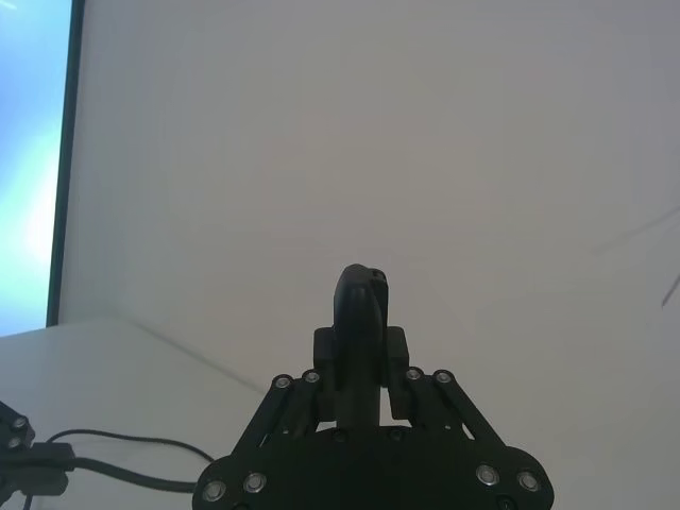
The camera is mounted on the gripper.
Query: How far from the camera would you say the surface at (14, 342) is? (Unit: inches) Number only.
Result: 24.9
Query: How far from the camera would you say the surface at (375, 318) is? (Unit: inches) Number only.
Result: 6.1
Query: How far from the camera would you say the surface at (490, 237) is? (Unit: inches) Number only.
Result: 18.2
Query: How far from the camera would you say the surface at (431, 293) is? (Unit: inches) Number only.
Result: 19.6
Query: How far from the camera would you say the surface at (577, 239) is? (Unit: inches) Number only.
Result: 16.5
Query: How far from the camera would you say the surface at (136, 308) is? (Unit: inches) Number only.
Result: 32.3
